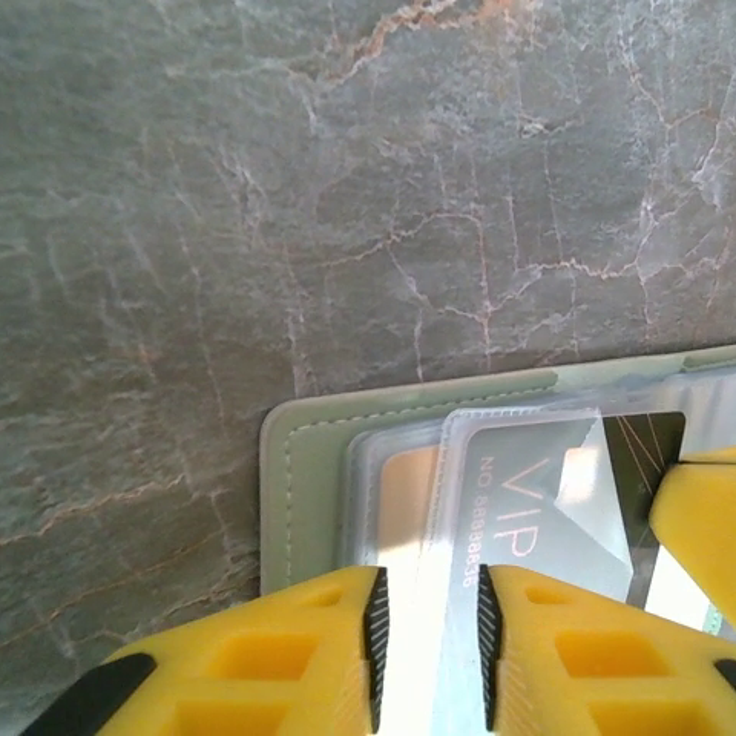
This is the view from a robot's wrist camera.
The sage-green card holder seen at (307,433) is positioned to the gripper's left.
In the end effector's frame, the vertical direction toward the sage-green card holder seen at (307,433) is up.
